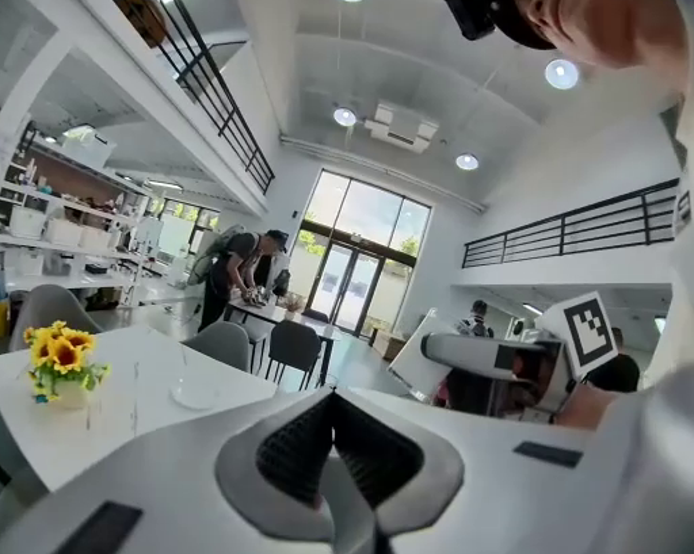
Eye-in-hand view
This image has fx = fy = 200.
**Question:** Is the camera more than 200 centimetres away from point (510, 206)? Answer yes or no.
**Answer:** Yes

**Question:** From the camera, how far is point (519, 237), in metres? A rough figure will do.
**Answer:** The range from the camera to point (519, 237) is 3.72 metres.

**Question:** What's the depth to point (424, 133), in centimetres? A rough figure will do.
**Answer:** The distance between the lens and point (424, 133) is 414 centimetres.

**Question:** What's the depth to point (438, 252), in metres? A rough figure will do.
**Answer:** The distance from the camera to point (438, 252) is 5.44 metres.

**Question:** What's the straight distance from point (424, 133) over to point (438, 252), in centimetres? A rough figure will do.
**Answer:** The actual distance between point (424, 133) and point (438, 252) is close to 303 centimetres.

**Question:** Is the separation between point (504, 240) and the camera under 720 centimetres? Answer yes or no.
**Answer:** Yes

